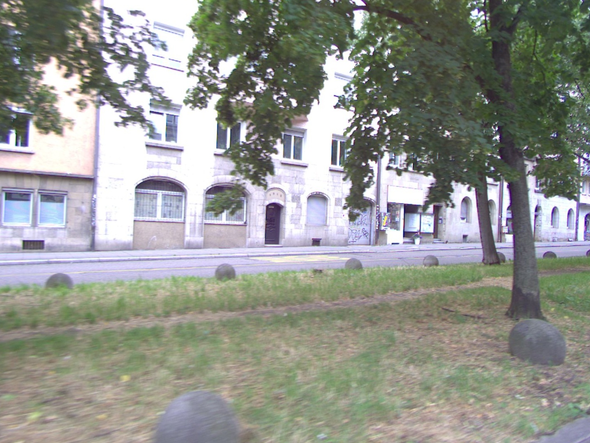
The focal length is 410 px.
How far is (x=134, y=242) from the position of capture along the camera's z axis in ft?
57.0

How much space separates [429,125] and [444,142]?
2.02 feet

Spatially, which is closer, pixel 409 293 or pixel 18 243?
pixel 409 293

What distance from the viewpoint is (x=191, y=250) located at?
54.4ft

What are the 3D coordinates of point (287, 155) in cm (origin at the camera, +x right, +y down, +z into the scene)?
(-50, -389, 2536)

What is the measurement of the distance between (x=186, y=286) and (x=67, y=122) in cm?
348

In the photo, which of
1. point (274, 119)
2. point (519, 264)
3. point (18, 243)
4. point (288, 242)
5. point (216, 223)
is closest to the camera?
point (519, 264)

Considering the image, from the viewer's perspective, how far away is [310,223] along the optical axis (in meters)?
22.5

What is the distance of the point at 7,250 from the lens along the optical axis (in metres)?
14.3

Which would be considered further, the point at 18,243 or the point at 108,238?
the point at 108,238

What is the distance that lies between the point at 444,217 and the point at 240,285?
24.3 meters

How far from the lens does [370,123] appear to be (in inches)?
300

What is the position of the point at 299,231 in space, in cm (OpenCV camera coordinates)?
(21, 49, 2210)

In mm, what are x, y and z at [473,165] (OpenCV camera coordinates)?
(2541, -778, 6083)

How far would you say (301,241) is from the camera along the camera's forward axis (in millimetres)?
22206

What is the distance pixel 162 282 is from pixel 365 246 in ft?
51.3

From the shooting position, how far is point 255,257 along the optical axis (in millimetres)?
15135

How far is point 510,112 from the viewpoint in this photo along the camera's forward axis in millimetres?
5996

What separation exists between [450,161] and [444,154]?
0.47 feet

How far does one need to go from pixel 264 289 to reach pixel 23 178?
40.3 ft

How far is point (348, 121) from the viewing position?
301 inches

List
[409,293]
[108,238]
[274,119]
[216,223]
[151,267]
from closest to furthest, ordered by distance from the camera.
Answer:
[274,119], [409,293], [151,267], [108,238], [216,223]

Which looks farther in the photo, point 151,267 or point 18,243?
point 18,243
